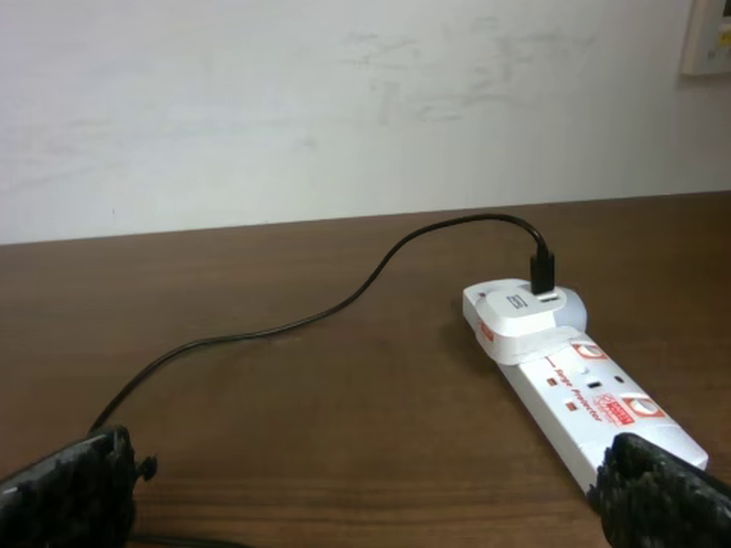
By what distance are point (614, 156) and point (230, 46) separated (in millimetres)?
454

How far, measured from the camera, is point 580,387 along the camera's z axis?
0.300 m

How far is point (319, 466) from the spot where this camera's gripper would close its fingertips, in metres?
0.223

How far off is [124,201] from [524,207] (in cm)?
49.9

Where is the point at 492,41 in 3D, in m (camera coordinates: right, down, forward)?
(0.136, -0.247, 0.522)

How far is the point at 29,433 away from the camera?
13.80 inches

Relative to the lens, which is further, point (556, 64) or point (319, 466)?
point (556, 64)

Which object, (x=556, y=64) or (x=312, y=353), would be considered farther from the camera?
(x=556, y=64)

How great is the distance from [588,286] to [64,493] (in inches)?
17.36

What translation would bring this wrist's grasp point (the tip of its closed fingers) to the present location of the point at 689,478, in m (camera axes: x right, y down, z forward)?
(0.046, -0.004, -0.023)

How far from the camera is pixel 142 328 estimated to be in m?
0.454

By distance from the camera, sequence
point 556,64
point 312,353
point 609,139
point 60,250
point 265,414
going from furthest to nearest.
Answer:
1. point 60,250
2. point 609,139
3. point 556,64
4. point 312,353
5. point 265,414

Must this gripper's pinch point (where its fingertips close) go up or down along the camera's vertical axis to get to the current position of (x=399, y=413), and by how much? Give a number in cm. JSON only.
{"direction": "down", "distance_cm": 5.9}

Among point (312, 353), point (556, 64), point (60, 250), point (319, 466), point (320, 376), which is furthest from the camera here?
point (60, 250)

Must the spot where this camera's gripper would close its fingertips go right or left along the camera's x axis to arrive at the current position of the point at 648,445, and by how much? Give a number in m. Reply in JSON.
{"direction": "right", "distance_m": 0.046}

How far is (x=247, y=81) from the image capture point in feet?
1.807

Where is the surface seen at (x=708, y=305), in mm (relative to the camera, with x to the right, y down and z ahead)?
(282, 26, 398)

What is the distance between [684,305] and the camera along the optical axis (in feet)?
1.318

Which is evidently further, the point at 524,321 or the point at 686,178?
the point at 686,178

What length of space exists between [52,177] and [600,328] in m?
0.637

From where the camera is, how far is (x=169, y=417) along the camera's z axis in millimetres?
349

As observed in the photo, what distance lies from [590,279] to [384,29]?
33.0cm

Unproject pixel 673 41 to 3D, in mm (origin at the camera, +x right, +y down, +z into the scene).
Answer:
(328, -247, 514)

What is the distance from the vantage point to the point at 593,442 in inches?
10.41

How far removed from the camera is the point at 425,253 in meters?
0.522

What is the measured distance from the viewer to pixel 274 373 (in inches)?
14.98

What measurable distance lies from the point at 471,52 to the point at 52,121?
1.594ft
